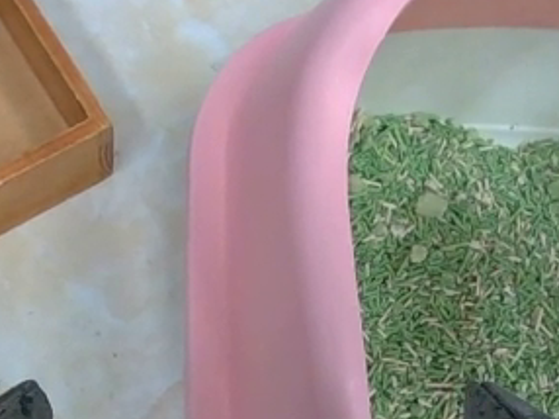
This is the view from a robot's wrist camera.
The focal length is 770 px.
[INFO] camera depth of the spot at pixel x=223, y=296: 24.0 centimeters
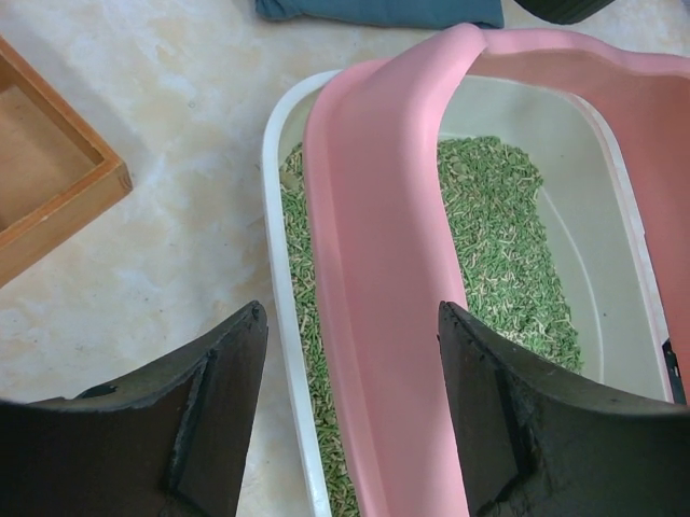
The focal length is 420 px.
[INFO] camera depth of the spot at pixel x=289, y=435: 27.8 centimeters
